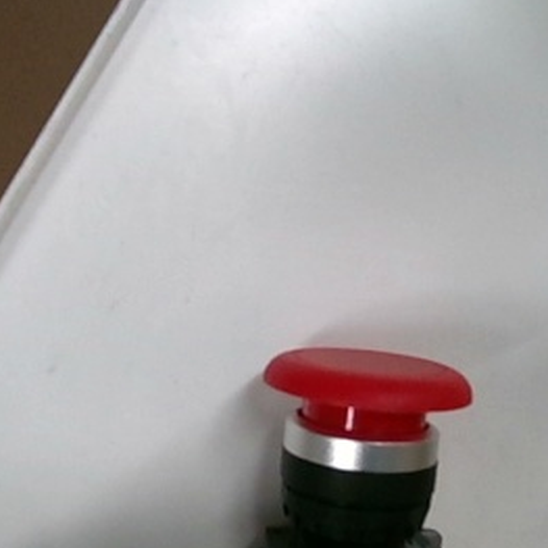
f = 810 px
Length of the red pushbutton (longest side)? Tell me briefly.
Answer:
The longest side of the red pushbutton is approximately 34mm.
